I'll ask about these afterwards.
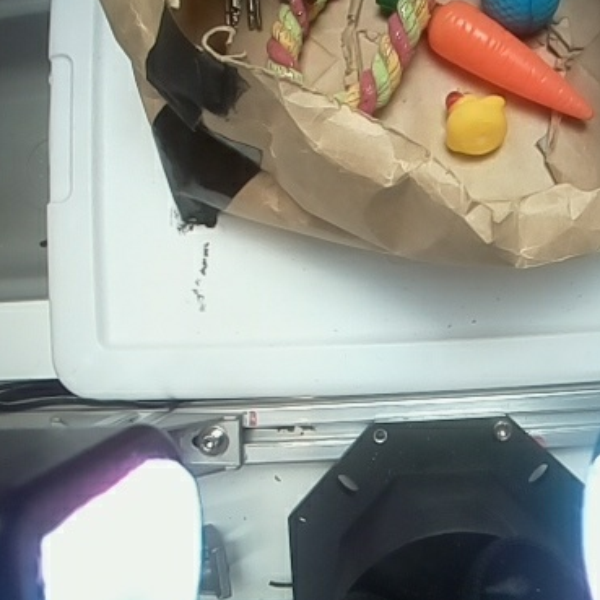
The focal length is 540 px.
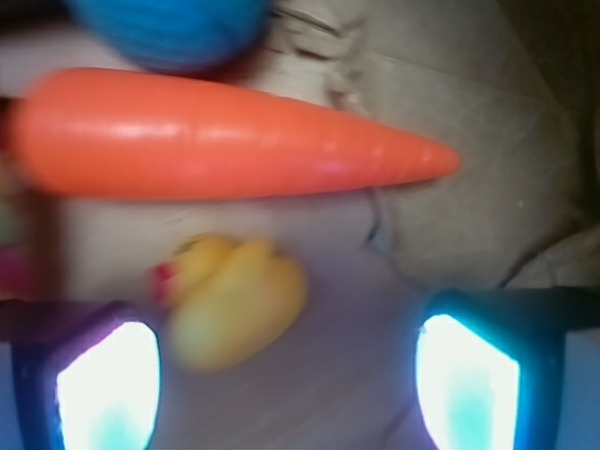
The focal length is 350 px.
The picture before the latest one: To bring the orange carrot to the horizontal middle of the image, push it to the left.
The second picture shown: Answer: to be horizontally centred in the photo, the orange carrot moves right.
